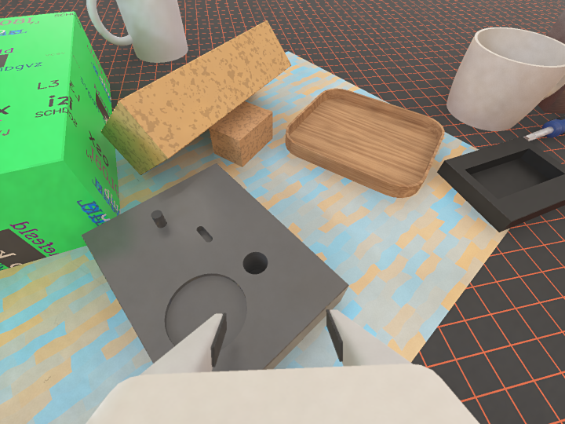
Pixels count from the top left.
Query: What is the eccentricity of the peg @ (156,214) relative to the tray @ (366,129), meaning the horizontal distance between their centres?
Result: about 0.210m
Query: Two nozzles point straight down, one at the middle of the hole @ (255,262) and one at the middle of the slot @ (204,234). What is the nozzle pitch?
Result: about 0.041m
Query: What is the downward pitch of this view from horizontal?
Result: about 53 degrees
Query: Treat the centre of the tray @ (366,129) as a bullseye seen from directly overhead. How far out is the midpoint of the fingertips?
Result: about 0.217m
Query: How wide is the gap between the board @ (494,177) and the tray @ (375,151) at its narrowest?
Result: about 0.008m
